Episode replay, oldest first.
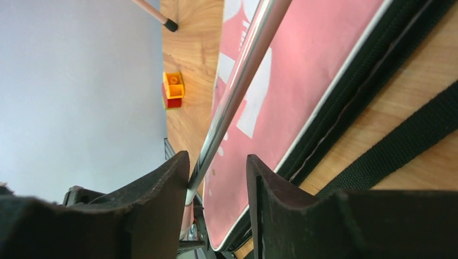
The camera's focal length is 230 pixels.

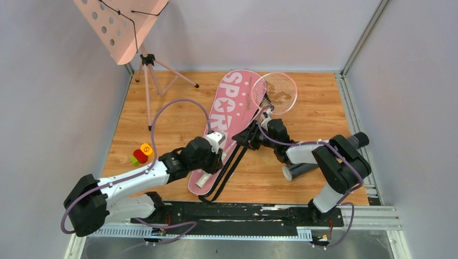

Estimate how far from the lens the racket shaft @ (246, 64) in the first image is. The distance between the lens and the racket shaft @ (246, 64) in the first image is 8.5 cm.
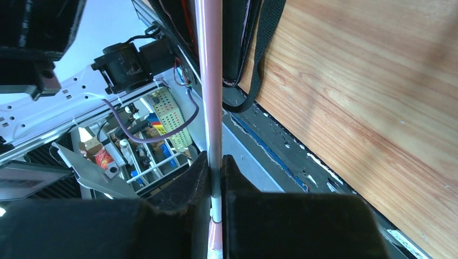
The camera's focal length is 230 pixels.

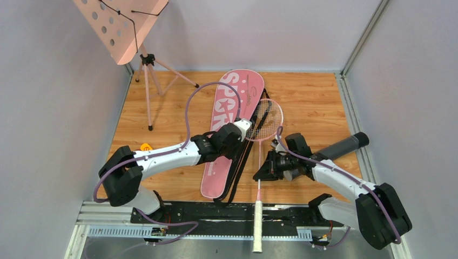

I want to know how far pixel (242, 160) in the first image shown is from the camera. The estimated depth of pixel (242, 160) in the first image shown from the camera is 22.7 cm.
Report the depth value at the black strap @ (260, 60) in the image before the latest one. The distance between the camera and the black strap @ (260, 60) in the image before the latest one comes out to 21.6 cm.
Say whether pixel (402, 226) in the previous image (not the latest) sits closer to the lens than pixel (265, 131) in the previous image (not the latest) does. Yes
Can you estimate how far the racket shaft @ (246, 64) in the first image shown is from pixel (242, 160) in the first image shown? Measured in 3D, the distance from pixel (242, 160) in the first image shown to the racket shaft @ (246, 64) in the first image shown is 15.2 cm.
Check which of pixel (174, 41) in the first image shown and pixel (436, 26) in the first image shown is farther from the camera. Between pixel (174, 41) in the first image shown and pixel (436, 26) in the first image shown, the more distant from the lens is pixel (174, 41) in the first image shown.
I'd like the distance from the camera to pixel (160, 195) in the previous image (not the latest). The camera sees pixel (160, 195) in the previous image (not the latest) at a depth of 7.8 cm.
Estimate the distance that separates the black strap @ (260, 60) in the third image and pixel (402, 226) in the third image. Pixel (402, 226) in the third image lies at a distance from the black strap @ (260, 60) in the third image of about 17.1 cm.
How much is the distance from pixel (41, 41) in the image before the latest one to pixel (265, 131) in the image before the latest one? The actual distance between pixel (41, 41) in the image before the latest one and pixel (265, 131) in the image before the latest one is close to 22.9 cm.
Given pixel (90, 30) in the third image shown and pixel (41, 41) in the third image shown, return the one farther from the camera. For pixel (90, 30) in the third image shown versus pixel (41, 41) in the third image shown, the deeper object is pixel (90, 30) in the third image shown.
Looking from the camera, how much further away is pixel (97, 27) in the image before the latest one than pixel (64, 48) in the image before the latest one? The depth gap between pixel (64, 48) in the image before the latest one and the farther pixel (97, 27) in the image before the latest one is 51.7 cm.
